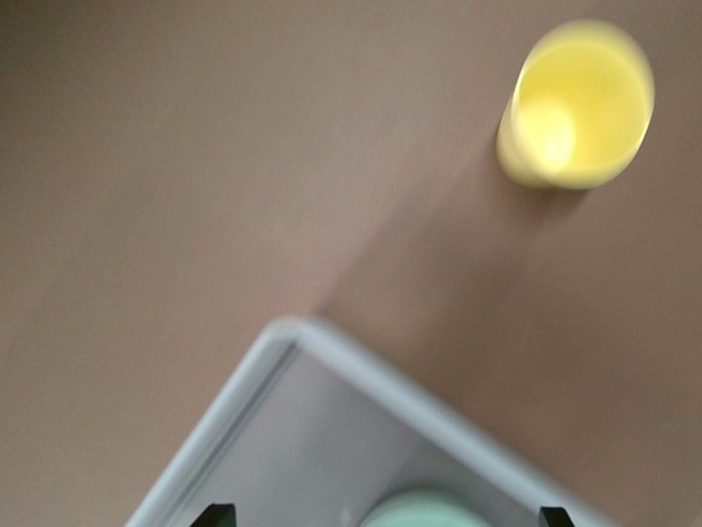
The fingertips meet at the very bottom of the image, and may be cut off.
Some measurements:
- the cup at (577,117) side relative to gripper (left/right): right
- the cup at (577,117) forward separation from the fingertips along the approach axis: 182 mm
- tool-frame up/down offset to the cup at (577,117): up by 179 mm
